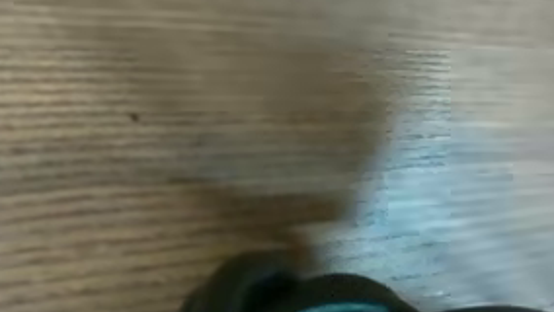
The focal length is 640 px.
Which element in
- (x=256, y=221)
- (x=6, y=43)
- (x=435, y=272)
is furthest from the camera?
(x=435, y=272)

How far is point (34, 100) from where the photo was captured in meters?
0.113

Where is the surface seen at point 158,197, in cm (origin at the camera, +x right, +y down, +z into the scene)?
(-2.4, 0.8, 12.5)

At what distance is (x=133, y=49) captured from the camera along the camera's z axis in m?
0.122

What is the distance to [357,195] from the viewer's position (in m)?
0.150

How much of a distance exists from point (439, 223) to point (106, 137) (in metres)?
0.087

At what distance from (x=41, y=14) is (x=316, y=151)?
0.066m

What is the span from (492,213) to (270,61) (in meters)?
0.075

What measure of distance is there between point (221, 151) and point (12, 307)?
51 millimetres

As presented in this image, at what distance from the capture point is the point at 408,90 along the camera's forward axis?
0.517 feet

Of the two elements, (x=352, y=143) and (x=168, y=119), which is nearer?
(x=168, y=119)

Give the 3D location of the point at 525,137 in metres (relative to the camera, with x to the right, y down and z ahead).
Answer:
(0.066, -0.005, 0.178)

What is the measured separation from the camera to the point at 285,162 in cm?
14.0

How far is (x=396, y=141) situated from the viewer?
0.511ft

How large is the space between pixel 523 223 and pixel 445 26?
0.057 metres

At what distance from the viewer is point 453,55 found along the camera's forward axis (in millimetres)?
165

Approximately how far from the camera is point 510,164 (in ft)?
0.573

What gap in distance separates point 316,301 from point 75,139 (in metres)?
0.054

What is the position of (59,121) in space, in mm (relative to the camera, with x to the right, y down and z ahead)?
(-41, -6, 115)

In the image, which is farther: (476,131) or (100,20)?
(476,131)

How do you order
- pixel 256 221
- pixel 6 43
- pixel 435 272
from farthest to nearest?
1. pixel 435 272
2. pixel 256 221
3. pixel 6 43

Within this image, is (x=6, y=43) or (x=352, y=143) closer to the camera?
(x=6, y=43)

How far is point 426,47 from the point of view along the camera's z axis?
16.0 centimetres
